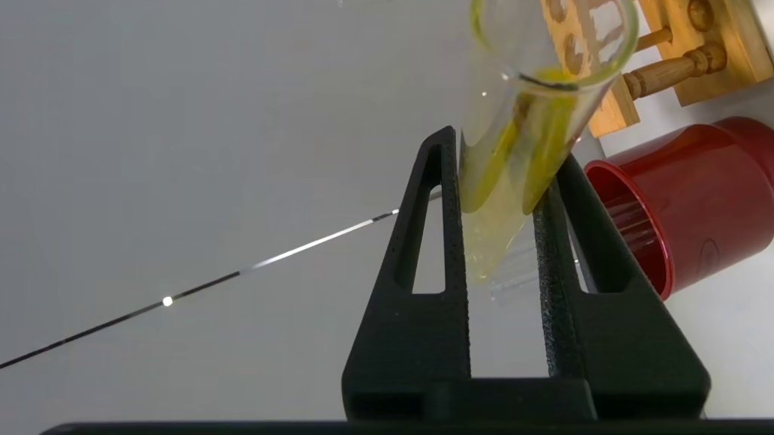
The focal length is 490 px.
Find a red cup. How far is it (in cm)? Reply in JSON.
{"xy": [702, 192], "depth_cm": 23.3}
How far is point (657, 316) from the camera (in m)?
0.08
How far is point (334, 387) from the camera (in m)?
0.42
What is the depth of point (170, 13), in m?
0.42
